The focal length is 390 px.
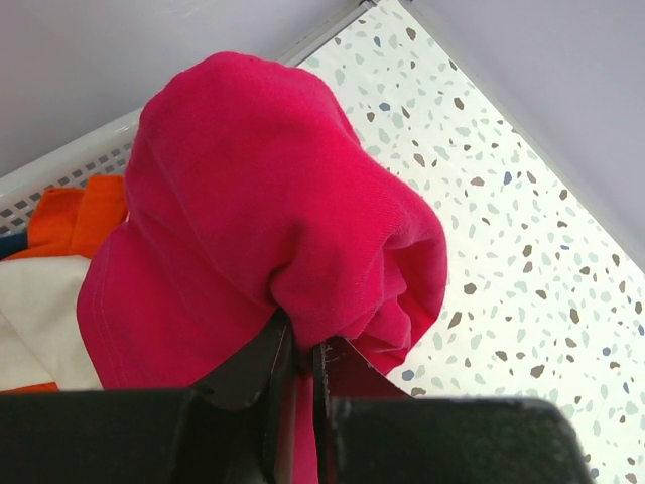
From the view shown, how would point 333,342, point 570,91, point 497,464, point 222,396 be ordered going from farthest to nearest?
point 570,91, point 333,342, point 222,396, point 497,464

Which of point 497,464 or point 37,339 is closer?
point 497,464

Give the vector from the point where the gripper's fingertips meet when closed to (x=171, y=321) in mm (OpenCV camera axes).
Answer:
(-57, 7, 15)

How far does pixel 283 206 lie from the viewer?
112 mm

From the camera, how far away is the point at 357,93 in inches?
19.27

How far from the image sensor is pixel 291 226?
11.0 cm

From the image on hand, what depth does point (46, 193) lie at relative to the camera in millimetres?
278

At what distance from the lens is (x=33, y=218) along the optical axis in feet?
0.935

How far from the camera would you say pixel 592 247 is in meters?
0.570

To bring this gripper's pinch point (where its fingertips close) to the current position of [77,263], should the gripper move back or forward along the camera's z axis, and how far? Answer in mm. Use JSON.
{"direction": "forward", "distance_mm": 118}

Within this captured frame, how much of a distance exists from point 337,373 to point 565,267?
0.570 metres

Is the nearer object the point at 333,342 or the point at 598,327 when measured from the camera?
the point at 333,342

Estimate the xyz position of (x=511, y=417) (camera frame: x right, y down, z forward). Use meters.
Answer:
(0.015, 0.015, 0.033)

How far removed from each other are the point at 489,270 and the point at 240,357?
46.9 cm

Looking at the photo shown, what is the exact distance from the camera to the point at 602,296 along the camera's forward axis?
0.558 m

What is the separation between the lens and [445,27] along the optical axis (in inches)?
22.06

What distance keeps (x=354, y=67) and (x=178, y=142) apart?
1.382 ft

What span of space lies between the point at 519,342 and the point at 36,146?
1.772 feet

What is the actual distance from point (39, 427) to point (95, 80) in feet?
1.040

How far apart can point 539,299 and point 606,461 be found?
22.3 centimetres

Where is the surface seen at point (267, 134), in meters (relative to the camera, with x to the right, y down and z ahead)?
(-0.019, -0.034, 0.121)

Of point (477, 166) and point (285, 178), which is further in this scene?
point (477, 166)

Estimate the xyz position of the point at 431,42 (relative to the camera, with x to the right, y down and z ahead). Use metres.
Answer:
(0.144, -0.283, 0.546)

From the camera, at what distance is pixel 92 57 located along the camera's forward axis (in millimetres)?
262

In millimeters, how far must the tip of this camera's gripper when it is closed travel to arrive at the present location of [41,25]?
220

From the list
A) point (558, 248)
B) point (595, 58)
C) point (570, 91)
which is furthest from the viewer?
point (558, 248)

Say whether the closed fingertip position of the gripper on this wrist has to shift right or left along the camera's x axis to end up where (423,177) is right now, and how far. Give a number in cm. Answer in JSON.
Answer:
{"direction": "right", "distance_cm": 12.8}
